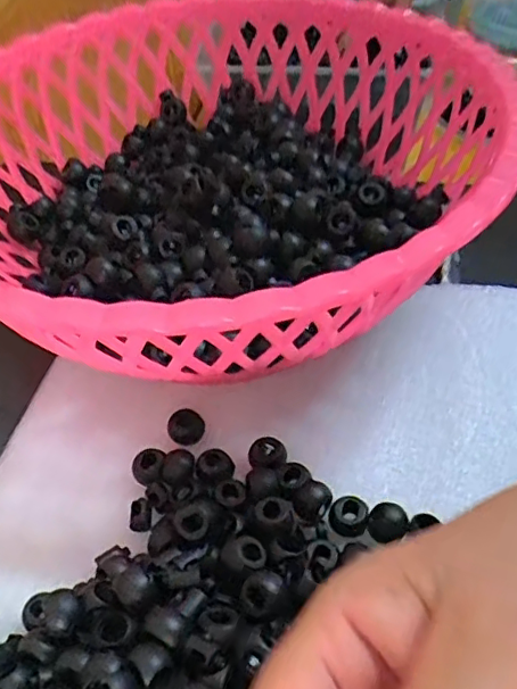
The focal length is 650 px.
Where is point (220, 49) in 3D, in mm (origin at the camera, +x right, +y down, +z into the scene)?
(-25, -194, 453)

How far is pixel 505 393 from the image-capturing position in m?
0.324

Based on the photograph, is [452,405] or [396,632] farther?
[452,405]

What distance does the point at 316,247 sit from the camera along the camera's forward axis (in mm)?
325

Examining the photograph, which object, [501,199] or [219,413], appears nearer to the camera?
[501,199]

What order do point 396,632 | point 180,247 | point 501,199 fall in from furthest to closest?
point 180,247, point 501,199, point 396,632

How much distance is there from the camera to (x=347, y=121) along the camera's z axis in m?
0.425

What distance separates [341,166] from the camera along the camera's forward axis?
1.268 feet

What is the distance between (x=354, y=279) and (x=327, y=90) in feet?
0.791

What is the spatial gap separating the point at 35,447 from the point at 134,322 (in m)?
0.131

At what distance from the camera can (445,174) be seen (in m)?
0.409

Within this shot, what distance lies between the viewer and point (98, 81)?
441 millimetres

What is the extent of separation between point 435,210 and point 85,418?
0.694ft

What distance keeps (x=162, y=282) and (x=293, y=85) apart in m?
0.197

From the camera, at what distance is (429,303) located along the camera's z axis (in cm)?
36.5

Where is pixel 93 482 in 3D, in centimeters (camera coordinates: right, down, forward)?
(-7.8, 6.6, 30.1)

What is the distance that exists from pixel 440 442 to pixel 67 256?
22.4 cm

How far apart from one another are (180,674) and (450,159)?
31.7 cm

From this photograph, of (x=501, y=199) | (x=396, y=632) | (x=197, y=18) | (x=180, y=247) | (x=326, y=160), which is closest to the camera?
(x=396, y=632)

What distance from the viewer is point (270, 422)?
1.037ft

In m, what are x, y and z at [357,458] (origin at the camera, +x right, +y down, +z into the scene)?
(0.047, 0.055, 0.304)

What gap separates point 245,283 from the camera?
1.019 ft

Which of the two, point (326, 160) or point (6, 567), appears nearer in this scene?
point (6, 567)
